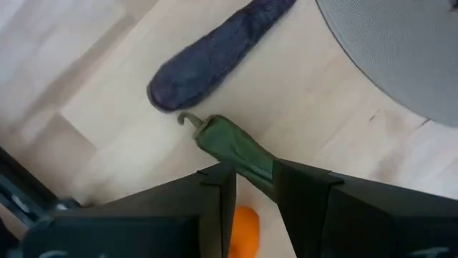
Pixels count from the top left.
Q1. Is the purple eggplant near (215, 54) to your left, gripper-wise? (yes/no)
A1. yes

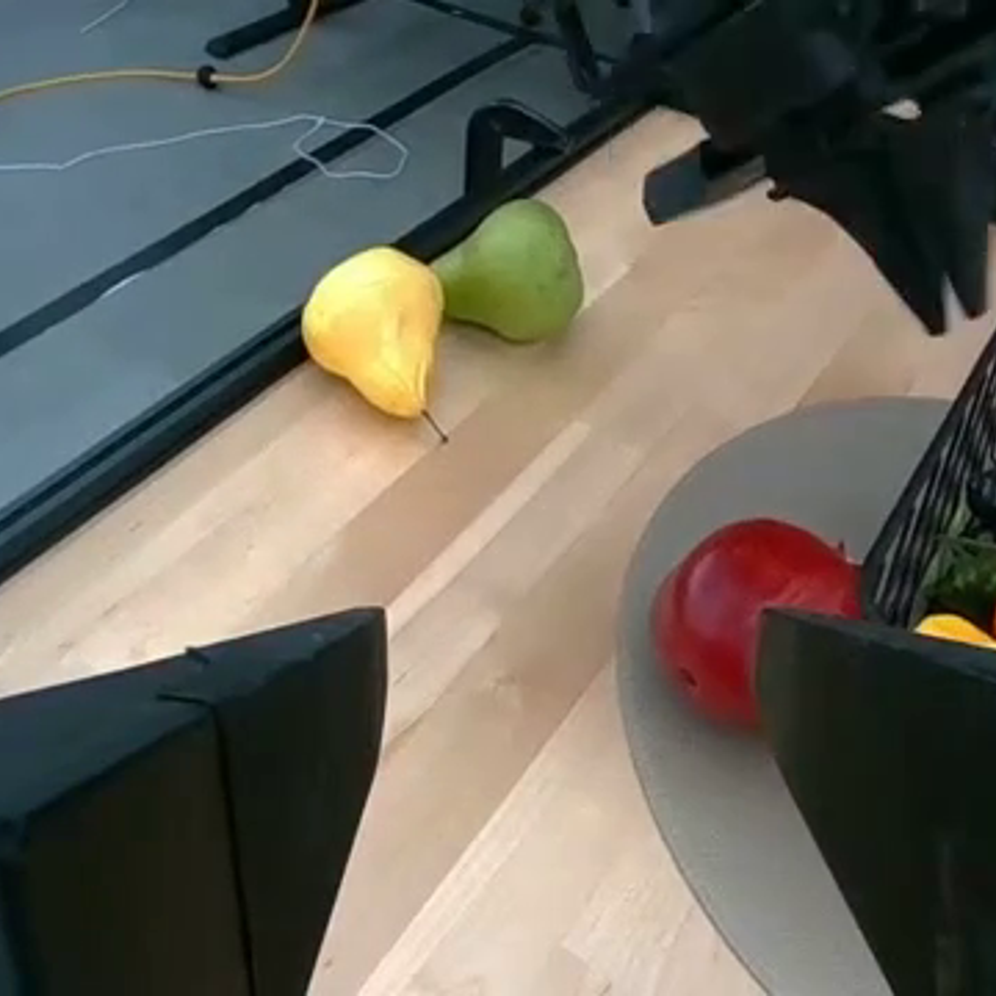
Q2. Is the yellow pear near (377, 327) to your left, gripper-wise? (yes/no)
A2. yes

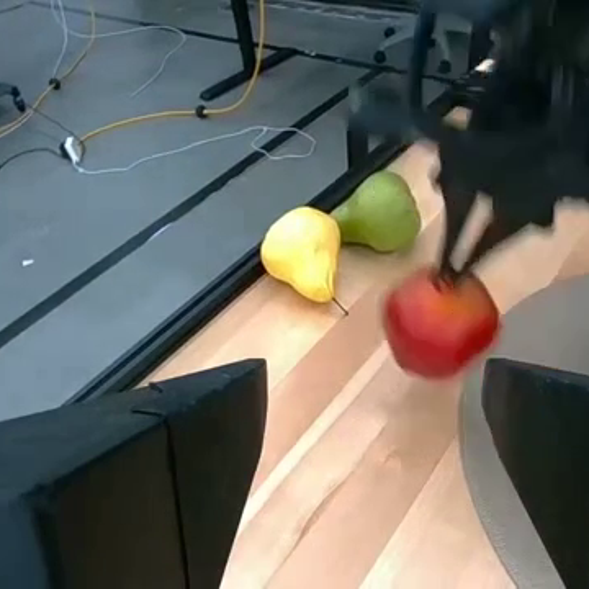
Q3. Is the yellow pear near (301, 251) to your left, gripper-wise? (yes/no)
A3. yes

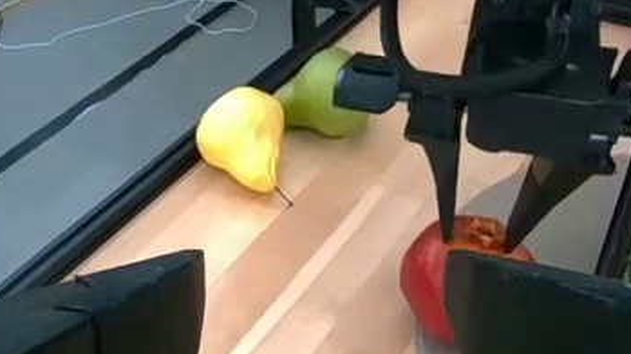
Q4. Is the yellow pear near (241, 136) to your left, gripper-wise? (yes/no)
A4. yes

